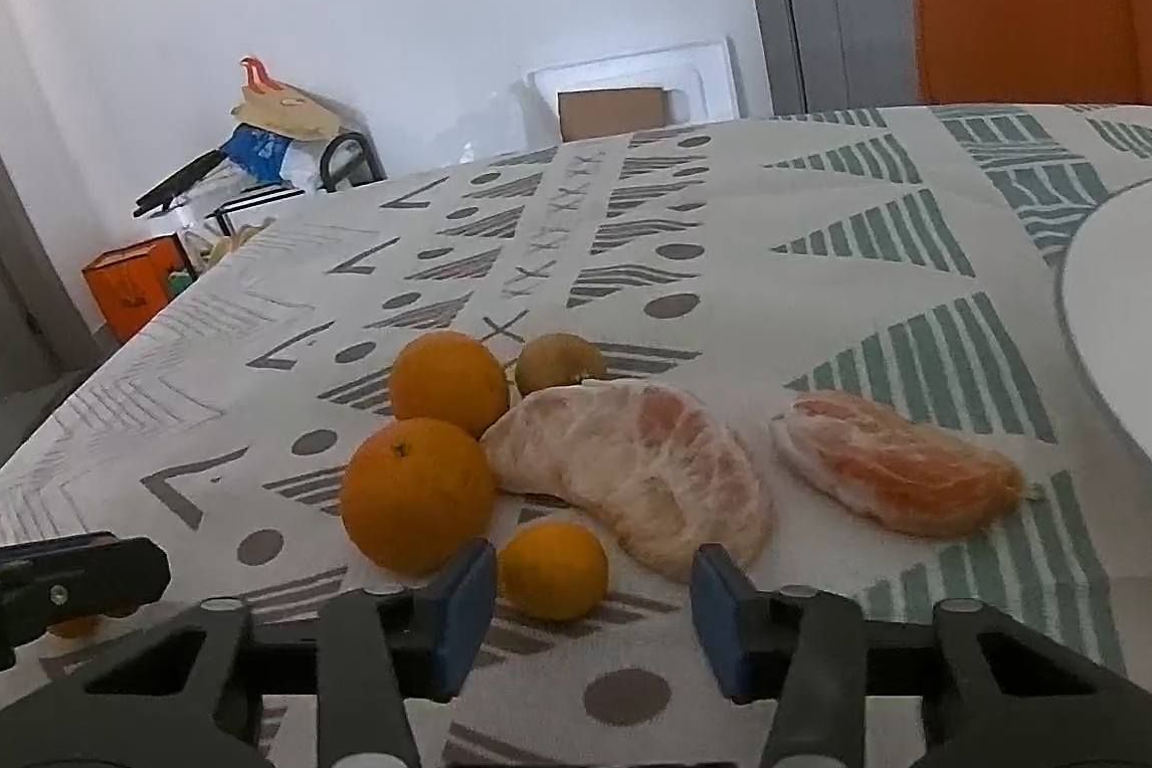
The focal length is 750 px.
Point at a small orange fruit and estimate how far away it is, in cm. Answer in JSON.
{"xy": [416, 487], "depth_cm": 18.2}
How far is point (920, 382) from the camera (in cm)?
20.2
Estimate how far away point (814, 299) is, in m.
0.25
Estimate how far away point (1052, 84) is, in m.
0.51
